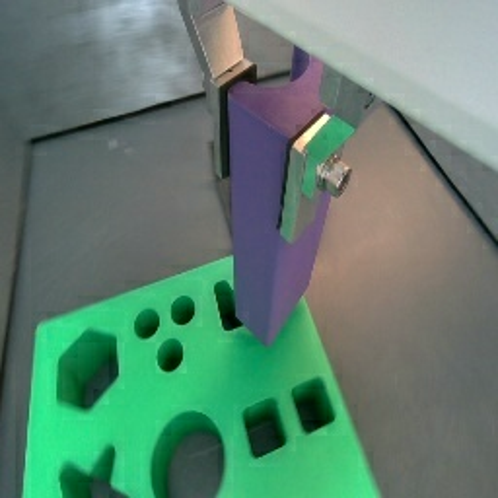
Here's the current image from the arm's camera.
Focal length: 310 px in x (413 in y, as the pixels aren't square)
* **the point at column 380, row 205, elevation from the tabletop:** 0.00 m.
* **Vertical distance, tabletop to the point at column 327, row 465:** 0.05 m.
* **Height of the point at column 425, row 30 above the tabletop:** 0.26 m.
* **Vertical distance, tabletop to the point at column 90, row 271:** 0.00 m.
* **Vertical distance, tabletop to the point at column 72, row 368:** 0.03 m.
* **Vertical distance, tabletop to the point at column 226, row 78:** 0.22 m.
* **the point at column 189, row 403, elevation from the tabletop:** 0.05 m.
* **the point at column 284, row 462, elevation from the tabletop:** 0.05 m.
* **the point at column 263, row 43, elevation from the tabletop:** 0.03 m.
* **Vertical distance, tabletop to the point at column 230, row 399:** 0.05 m.
